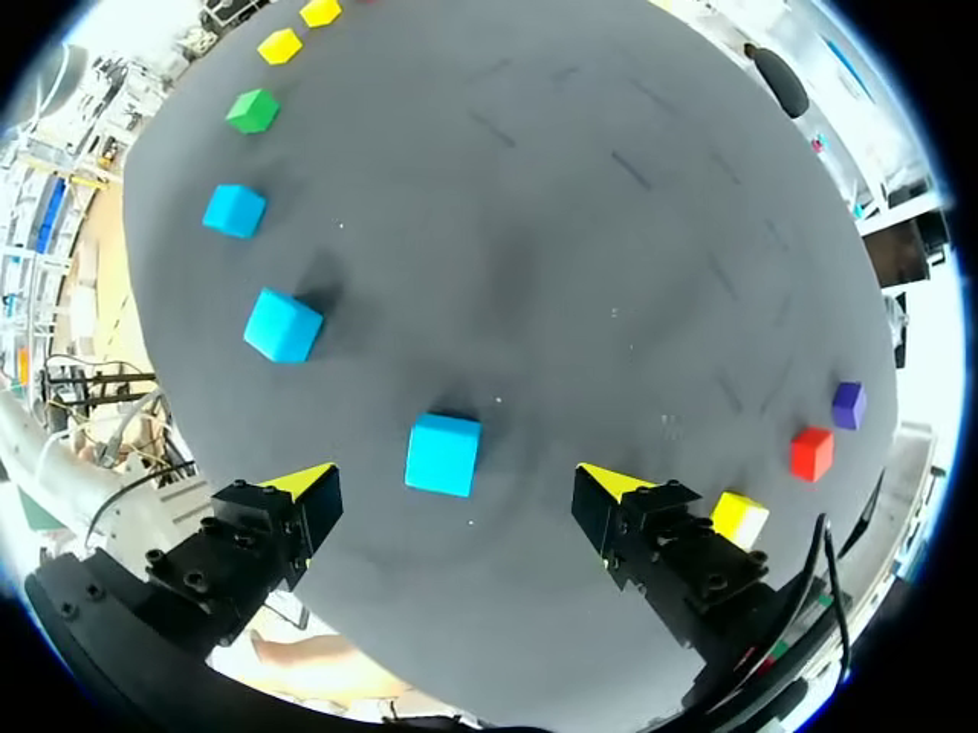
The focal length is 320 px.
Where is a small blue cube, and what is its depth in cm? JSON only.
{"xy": [443, 446], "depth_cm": 13.5}
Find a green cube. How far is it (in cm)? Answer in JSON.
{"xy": [252, 121], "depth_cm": 16.3}
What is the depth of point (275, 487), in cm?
7.8
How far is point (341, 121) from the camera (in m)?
0.173
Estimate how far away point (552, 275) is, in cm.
15.8
